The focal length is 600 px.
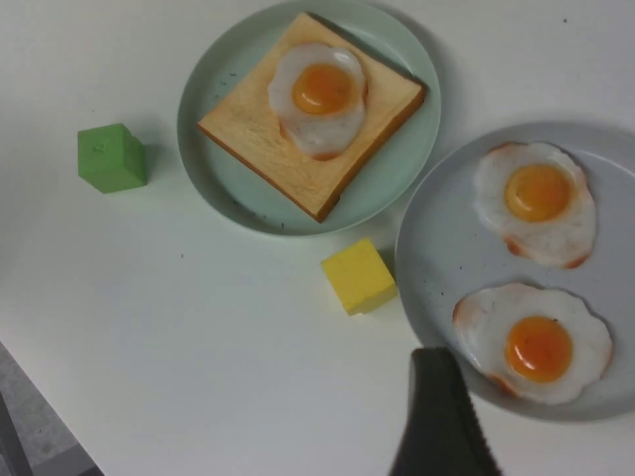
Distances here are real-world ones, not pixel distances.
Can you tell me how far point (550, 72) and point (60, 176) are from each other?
37.1 cm

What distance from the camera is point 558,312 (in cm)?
36.6

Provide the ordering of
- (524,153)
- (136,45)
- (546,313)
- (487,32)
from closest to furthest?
1. (546,313)
2. (524,153)
3. (487,32)
4. (136,45)

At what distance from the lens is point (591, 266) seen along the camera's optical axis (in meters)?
0.375

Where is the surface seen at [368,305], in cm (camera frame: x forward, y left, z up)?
(37.9, -3.2, -4.3)

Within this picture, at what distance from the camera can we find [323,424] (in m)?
0.376

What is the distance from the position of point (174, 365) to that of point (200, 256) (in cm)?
7.8

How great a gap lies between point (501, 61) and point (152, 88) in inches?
10.45

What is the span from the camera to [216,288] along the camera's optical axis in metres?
0.417

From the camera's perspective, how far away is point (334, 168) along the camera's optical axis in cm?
40.9

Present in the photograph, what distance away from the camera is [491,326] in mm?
369

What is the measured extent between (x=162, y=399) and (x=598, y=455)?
0.271 meters

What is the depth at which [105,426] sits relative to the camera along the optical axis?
0.400 meters

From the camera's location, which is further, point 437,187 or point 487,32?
point 487,32

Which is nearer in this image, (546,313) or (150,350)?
(546,313)

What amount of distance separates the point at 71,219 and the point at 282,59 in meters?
0.198

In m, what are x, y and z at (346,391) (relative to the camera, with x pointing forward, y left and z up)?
(0.380, -0.018, -0.098)

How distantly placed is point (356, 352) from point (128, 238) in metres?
0.188

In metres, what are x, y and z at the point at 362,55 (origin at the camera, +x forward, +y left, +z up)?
(0.425, -0.031, 0.128)

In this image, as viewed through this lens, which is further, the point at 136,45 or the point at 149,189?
the point at 136,45

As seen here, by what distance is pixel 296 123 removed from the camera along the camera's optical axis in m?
0.417

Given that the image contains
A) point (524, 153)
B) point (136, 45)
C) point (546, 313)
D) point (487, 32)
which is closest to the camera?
point (546, 313)

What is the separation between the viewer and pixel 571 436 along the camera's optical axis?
350mm
